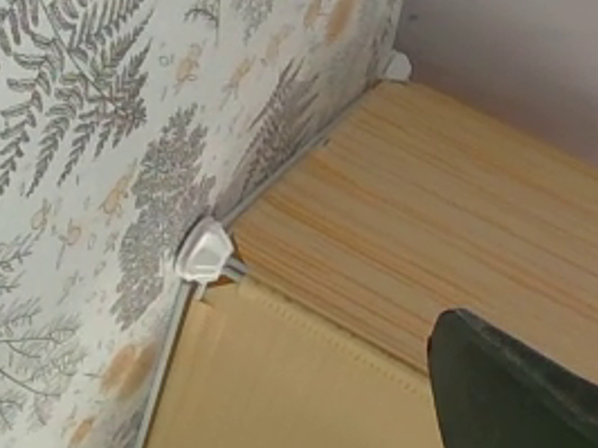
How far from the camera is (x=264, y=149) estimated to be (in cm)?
50.5

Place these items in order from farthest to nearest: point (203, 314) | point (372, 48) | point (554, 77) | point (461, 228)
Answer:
1. point (554, 77)
2. point (372, 48)
3. point (461, 228)
4. point (203, 314)

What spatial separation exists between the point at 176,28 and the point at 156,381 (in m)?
0.27

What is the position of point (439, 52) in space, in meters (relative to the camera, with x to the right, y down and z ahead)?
(0.109, -0.134, 0.699)

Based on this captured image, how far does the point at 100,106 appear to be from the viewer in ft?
0.97

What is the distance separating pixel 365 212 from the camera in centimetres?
53.5

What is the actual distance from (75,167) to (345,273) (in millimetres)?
215

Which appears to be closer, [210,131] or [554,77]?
[210,131]

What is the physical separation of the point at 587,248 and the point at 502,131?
13.4 cm

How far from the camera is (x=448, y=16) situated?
67.0cm

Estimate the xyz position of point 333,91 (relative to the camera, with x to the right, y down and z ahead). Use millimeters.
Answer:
(22, -88, 585)

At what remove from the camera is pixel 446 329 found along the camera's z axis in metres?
0.15

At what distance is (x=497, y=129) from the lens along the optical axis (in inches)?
26.57

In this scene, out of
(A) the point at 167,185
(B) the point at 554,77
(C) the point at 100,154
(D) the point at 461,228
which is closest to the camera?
(C) the point at 100,154

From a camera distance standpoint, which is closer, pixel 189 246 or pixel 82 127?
pixel 82 127

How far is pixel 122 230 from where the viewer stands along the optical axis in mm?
368

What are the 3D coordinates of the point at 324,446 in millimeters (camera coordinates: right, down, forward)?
(13, 122, 485)

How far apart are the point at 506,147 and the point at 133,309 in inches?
13.29

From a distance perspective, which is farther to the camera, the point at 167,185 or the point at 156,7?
the point at 167,185

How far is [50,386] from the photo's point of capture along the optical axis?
0.38 metres

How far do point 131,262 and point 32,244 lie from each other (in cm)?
9.8

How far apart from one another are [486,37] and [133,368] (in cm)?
37.1

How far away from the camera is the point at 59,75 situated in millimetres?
261
